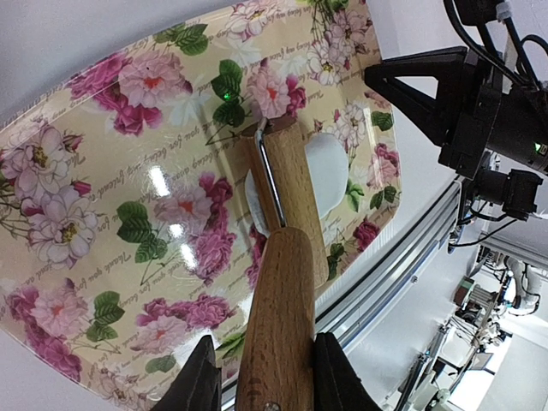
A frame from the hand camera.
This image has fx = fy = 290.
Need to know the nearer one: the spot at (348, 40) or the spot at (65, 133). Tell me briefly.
The closer one is the spot at (65, 133).
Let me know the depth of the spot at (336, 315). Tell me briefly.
Maybe 26.8 cm.
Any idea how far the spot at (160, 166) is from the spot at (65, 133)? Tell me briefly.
Close to 4.9 cm.
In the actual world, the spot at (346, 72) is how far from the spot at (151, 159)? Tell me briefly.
Roughly 15.0 cm.
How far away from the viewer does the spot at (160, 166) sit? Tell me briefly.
It's about 13.5 cm away.
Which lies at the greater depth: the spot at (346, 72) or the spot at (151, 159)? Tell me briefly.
The spot at (346, 72), by depth.
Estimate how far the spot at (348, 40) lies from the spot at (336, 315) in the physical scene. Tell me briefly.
I'd say 24.6 cm.
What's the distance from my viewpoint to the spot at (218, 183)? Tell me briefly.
Close to 15.7 cm.
